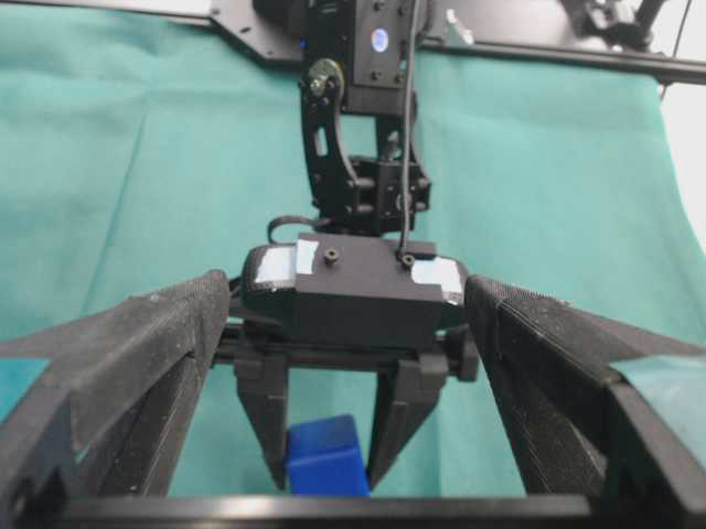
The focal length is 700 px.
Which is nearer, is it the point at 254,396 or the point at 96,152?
the point at 254,396

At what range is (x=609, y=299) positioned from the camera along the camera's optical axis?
51.9cm

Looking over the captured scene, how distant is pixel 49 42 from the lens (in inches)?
24.66

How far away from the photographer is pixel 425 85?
0.645 meters

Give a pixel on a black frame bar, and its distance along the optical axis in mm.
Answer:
(462, 45), 668 mm

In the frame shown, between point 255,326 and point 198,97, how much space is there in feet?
1.194

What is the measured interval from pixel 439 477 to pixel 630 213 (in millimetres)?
289

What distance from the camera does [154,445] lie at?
0.419 ft

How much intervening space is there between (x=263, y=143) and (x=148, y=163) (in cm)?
9.4

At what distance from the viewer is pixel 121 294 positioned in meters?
0.480

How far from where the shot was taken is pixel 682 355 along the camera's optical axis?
0.105 metres

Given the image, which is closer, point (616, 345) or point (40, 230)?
point (616, 345)

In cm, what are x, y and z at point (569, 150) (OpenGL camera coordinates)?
(20.1, 9.6, -61.4)

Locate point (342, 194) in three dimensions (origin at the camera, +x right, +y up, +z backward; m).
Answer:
(0.001, 0.030, -0.316)

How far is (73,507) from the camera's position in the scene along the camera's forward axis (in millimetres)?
87

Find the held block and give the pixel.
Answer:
(324, 457)

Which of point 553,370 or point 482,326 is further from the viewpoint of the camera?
point 482,326

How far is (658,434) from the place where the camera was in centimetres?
8.9

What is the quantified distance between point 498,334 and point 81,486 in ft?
0.279
